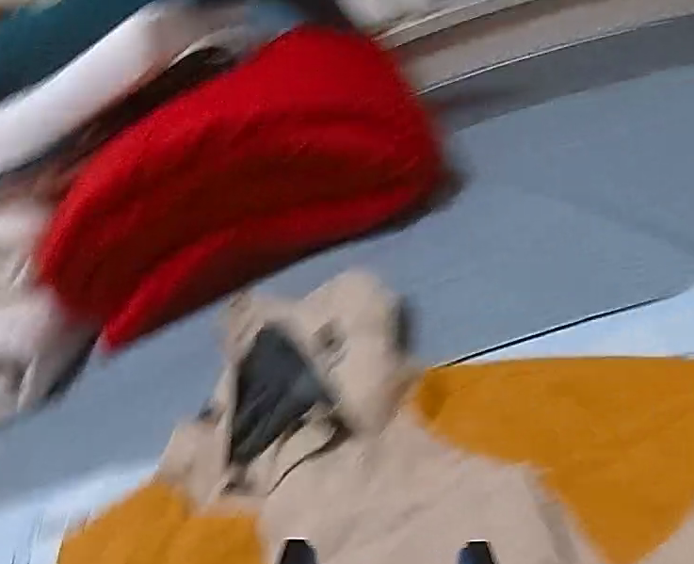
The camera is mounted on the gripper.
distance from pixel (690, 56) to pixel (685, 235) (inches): 20.6
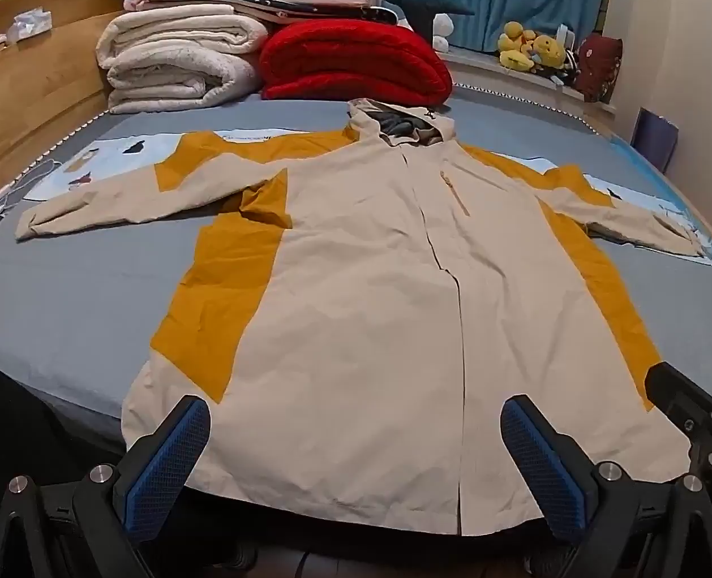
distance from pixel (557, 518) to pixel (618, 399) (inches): 11.0
